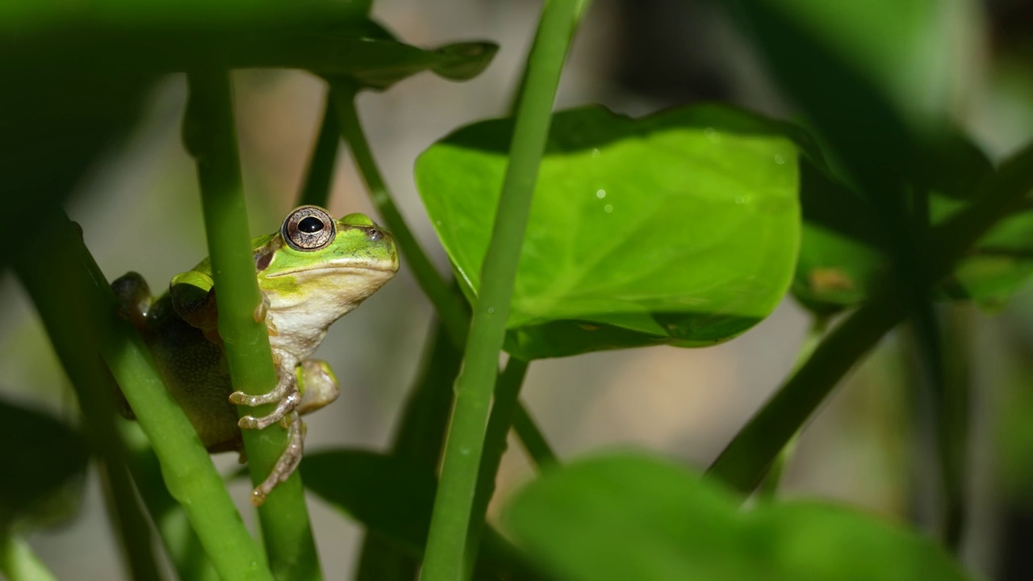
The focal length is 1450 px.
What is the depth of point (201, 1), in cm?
6.9
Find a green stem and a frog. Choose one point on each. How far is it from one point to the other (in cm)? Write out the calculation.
Green stem: pixel (416, 252), depth ≈ 12.0 cm
Frog: pixel (290, 316), depth ≈ 15.0 cm
Gap in the image plane ≈ 1.6 cm
Depth gap = 15.0 - 12.0 = 3.0 cm
Distance = √(gap in the image plane² + depth gap²) = √(1.6² + 3.0²) = 3.4 cm
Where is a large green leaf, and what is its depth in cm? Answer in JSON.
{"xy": [627, 227], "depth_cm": 12.2}
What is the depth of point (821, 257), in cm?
13.3
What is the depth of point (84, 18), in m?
0.07
